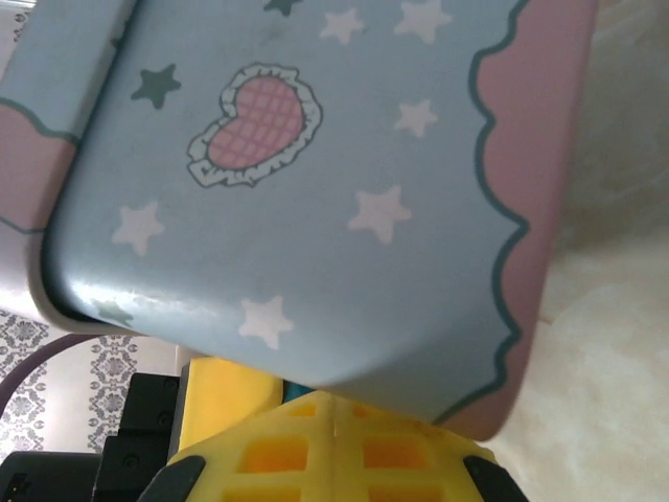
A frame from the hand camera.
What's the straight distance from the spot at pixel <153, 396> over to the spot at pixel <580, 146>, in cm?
19.0
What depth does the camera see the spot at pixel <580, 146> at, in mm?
144
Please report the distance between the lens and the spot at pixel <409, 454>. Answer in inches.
2.8
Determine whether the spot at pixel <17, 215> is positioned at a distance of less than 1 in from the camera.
nope
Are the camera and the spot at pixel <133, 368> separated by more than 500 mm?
yep
